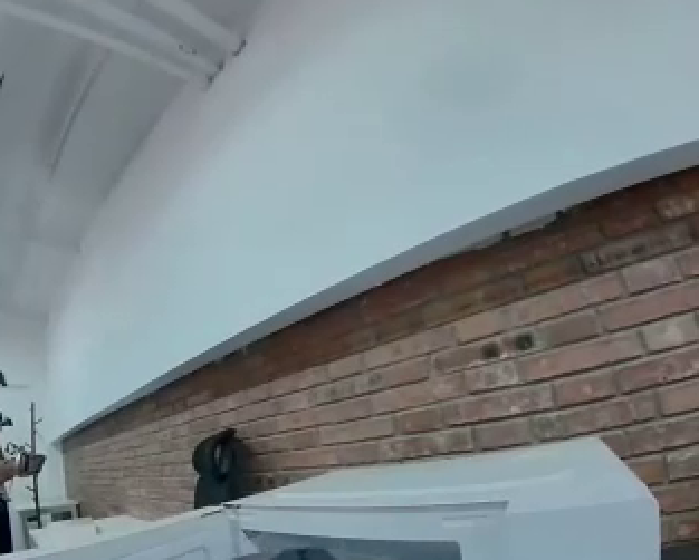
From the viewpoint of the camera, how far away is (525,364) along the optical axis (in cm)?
64.4

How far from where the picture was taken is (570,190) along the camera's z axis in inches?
23.82

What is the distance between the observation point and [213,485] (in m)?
0.899

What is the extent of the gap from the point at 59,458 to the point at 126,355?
9.799 feet

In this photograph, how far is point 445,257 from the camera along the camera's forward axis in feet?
2.633

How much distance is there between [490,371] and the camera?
0.679 meters

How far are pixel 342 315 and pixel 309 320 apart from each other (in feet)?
0.402

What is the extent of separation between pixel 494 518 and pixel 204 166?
1528mm

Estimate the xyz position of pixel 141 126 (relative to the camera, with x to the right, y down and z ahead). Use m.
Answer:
(-1.285, -1.077, 1.995)

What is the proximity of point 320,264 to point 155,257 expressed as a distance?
1047 mm

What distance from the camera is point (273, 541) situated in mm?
310

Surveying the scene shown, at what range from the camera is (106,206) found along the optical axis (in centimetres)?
231.1

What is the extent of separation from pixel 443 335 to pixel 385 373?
0.562ft

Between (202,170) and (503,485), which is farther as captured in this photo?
(202,170)

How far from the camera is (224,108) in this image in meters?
1.416

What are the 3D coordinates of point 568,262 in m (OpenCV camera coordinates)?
(0.445, -0.057, 0.660)

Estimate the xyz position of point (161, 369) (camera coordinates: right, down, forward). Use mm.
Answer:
(-771, 333, 1224)

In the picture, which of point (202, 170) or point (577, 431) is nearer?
point (577, 431)

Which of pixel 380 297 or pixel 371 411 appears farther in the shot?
pixel 380 297

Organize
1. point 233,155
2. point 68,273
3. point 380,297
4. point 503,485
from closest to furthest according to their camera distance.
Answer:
point 503,485 → point 380,297 → point 233,155 → point 68,273

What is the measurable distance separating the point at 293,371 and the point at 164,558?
29.61 inches

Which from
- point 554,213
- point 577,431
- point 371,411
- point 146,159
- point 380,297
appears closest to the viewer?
point 577,431

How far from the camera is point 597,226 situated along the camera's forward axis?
64.7 cm
